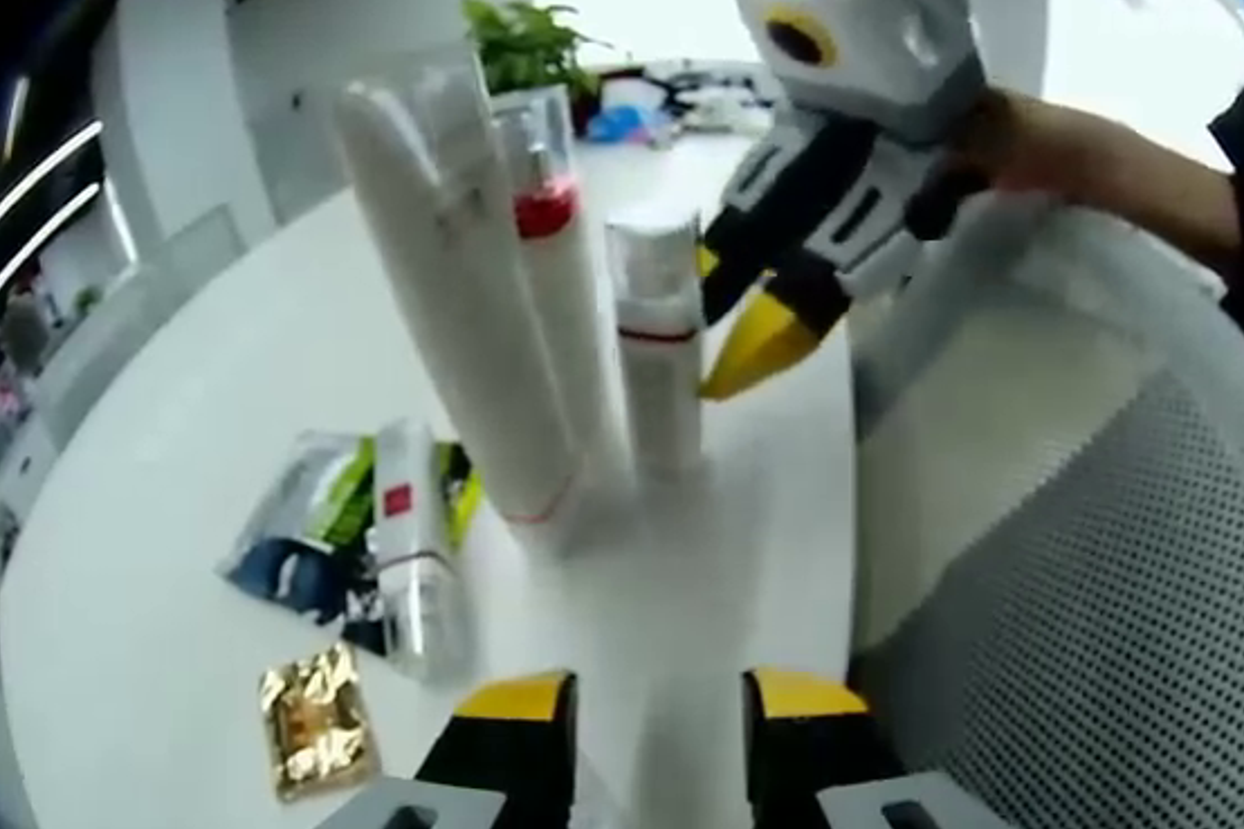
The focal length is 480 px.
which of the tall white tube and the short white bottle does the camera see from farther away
short white bottle
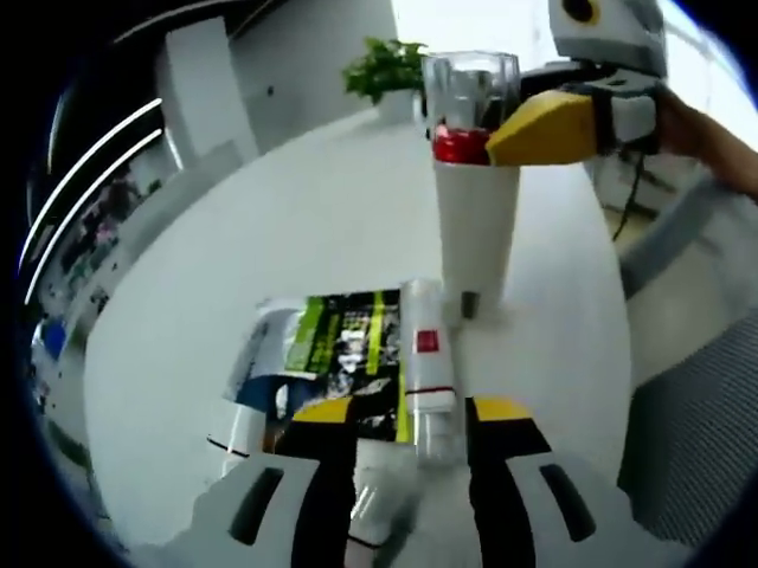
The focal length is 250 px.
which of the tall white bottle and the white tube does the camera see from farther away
white tube
